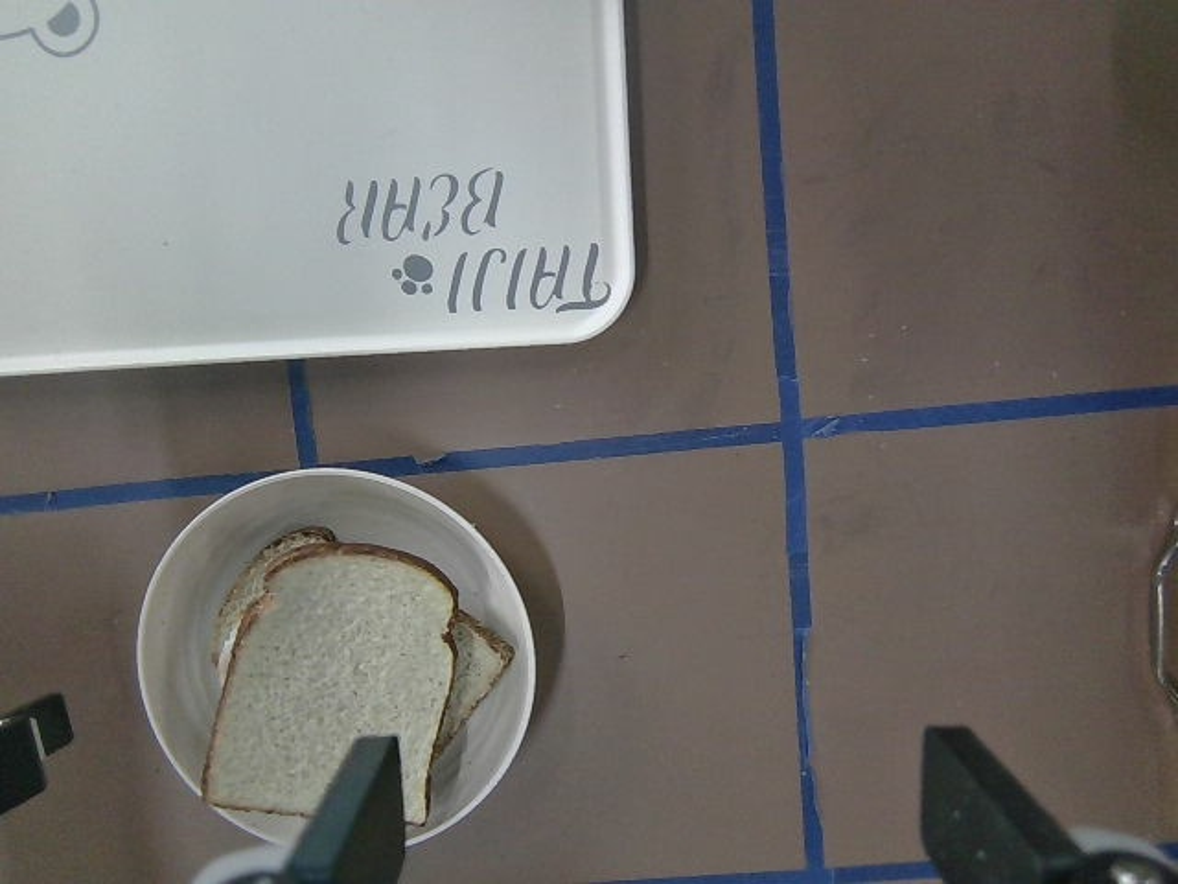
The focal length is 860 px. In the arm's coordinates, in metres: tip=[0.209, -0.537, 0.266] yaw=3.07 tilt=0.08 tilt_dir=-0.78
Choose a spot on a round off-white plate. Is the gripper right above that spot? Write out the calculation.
Round off-white plate: pixel (184, 592)
Where the gripper would land: (652, 524)
Error right in the image ≈ -0.236 m
Error up in the image ≈ -0.030 m
Image right, in the arm's axes = (cos(yaw), sin(yaw)) = (cos(3.07), sin(3.07)) = (-0.997, 0.072)
Image up, in the arm's axes = (-sin(yaw), cos(yaw)) = (-0.072, -0.997)
Move = error right × image right + error up × image up = -0.236 × (-0.997, 0.072) + (-0.030) × (-0.072, -0.997) = (0.237, 0.013) m
Goal = tip + move = (0.209, -0.537) + (0.237, 0.013) = (0.446, -0.524) m
Length of the move = √(0.237² + 0.013²) = 0.237 m
Lined up (within 0.02 m)? 0.237 ≥ 0.02, so no
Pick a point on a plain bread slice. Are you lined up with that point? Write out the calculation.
Plain bread slice: pixel (332, 691)
Where the gripper would land: (652, 524)
Error right in the image ≈ -0.153 m
Error up in the image ≈ -0.072 m
Image right, in the arm's axes = (cos(yaw), sin(yaw)) = (cos(3.07), sin(3.07)) = (-0.997, 0.072)
Image up, in the arm's axes = (-sin(yaw), cos(yaw)) = (-0.072, -0.997)
Move = error right × image right + error up × image up = -0.153 × (-0.997, 0.072) + (-0.072) × (-0.072, -0.997) = (0.158, 0.061) m
Goal = tip + move = (0.209, -0.537) + (0.158, 0.061) = (0.367, -0.476) m
Length of the move = √(0.158² + 0.061²) = 0.169 m
Lined up (within 0.02 m)? 0.169 ≥ 0.02, so no
